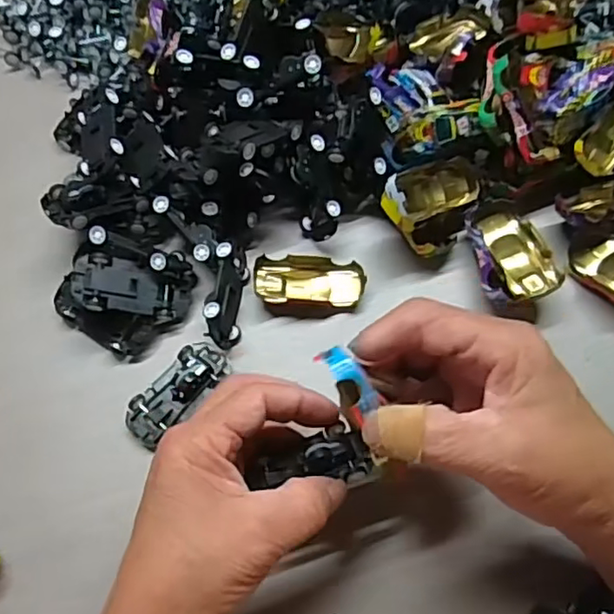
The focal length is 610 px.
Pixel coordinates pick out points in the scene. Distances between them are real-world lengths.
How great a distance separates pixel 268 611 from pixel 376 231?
22.9 centimetres

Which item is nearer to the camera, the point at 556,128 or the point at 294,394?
the point at 294,394

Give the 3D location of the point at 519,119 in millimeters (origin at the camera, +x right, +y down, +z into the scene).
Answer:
(121, -105, 358)

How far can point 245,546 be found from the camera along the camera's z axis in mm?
225

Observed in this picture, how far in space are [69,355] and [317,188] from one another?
174mm

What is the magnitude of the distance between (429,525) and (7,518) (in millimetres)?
221

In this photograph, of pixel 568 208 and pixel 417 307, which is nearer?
pixel 417 307

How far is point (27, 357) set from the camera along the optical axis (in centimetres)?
34.6

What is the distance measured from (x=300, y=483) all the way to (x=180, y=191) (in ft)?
0.664

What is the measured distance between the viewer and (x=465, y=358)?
240 mm

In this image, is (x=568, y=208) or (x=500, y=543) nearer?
(x=500, y=543)

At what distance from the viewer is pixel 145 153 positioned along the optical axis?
0.371 metres

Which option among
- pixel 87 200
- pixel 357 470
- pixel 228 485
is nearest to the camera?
pixel 228 485

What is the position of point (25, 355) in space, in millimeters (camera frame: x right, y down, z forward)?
(-164, 29, 346)

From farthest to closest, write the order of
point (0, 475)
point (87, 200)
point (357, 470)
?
point (87, 200) > point (0, 475) > point (357, 470)

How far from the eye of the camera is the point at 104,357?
347mm

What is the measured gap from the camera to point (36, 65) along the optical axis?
441 mm

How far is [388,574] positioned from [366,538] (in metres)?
0.020

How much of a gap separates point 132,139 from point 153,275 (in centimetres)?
9.1

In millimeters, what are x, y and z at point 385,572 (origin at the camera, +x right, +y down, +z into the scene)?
(39, 133, 295)

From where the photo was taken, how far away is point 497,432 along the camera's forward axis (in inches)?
8.70

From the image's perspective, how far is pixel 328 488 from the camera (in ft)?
0.857

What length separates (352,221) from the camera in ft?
1.285
